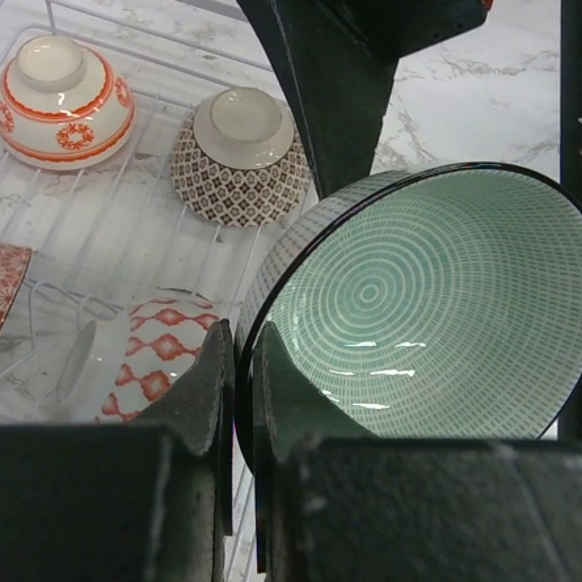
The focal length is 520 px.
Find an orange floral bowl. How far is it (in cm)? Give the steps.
Pixel: (63, 102)
Endpoints: (34, 164), (93, 51)
Span in the image = √((93 − 34)² + (164 − 51)²) = 127 px
Physical span ≈ 9.9 cm
Depth = focal length × physical span / span in the image = 520 × 9.9 / 127 = 40.5 cm
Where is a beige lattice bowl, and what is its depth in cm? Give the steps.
Pixel: (237, 161)
Endpoints: (213, 96), (258, 225)
Span in the image = √((258 − 213)² + (225 − 96)²) = 137 px
Physical span ≈ 10.0 cm
Depth = focal length × physical span / span in the image = 520 × 10.0 / 137 = 38.0 cm
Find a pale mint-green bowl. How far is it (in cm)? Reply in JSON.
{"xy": [433, 296], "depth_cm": 17.2}
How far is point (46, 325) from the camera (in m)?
0.382
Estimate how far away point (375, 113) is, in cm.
19.7
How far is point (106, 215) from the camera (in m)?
0.420
